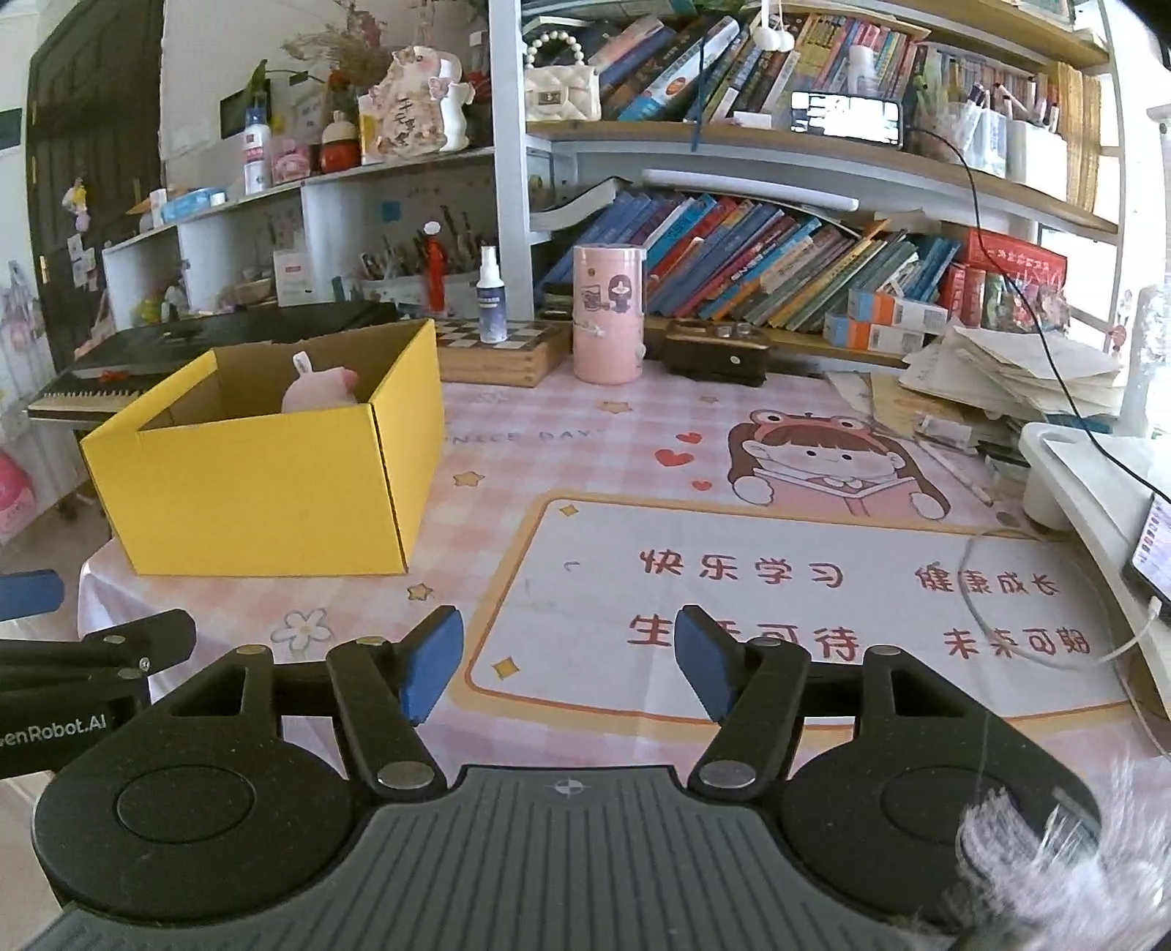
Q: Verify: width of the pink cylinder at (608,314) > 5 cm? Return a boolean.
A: True
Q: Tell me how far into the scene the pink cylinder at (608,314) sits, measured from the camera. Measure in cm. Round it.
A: 59
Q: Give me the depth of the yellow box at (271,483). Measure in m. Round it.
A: 0.30
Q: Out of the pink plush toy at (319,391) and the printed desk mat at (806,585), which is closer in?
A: printed desk mat
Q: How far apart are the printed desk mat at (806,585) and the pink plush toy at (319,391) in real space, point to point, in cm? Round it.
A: 37
